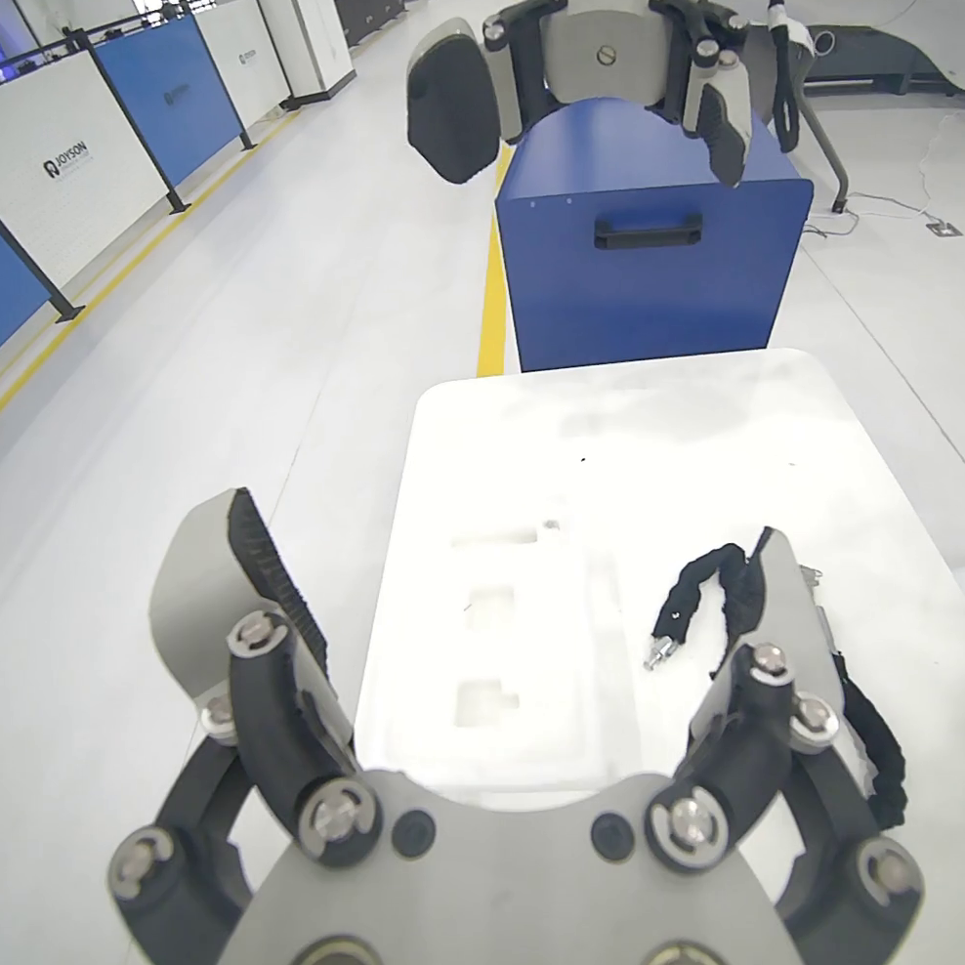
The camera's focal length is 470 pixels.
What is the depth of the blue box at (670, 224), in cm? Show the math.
Physical size ≈ 40.6 cm
Edges: (501, 241), (808, 211)
Size in pixels = √((808 - 501)² + (241 - 211)²) = 308 px
Depth = focal length × physical size / size in pixels = 470 × 40.6 / 308 = 62.0 cm
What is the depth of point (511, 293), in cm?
72.5
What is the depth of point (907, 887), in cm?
5.7
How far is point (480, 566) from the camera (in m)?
0.496
